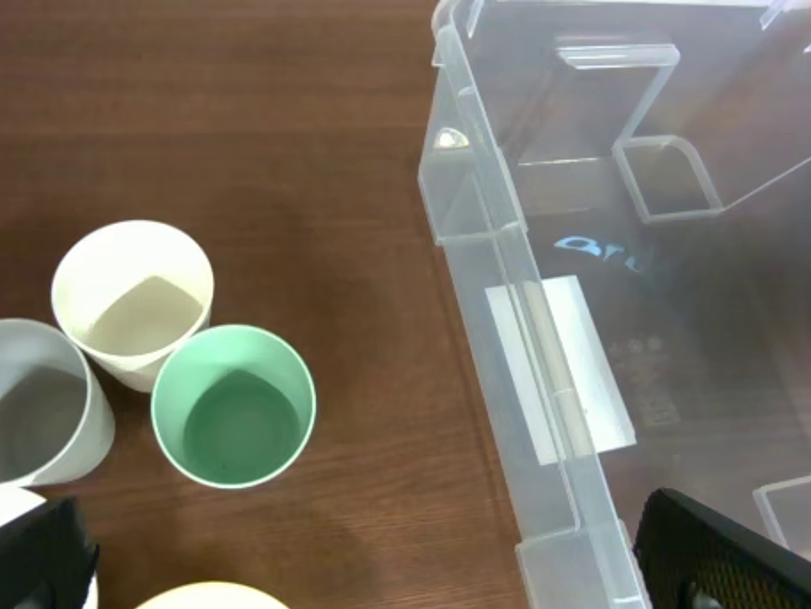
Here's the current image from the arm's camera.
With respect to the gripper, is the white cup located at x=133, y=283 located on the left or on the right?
left
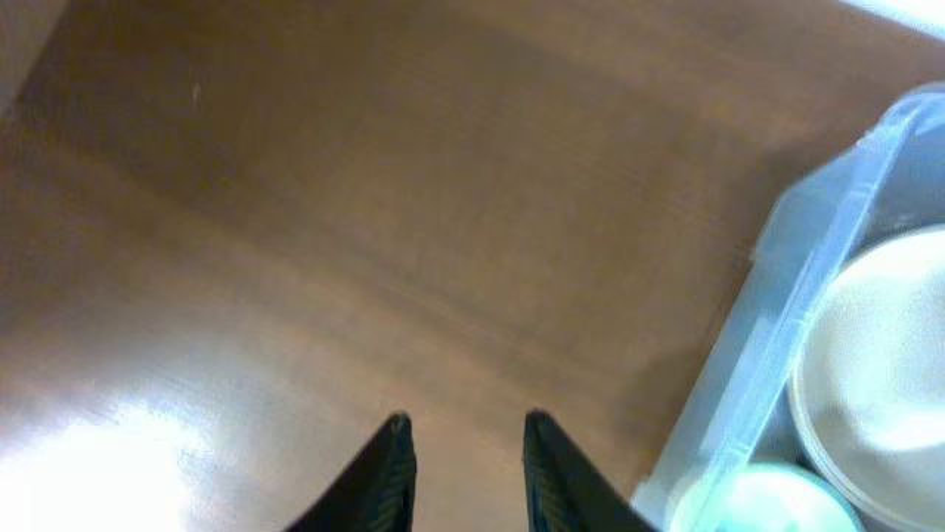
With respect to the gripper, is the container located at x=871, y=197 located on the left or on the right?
right
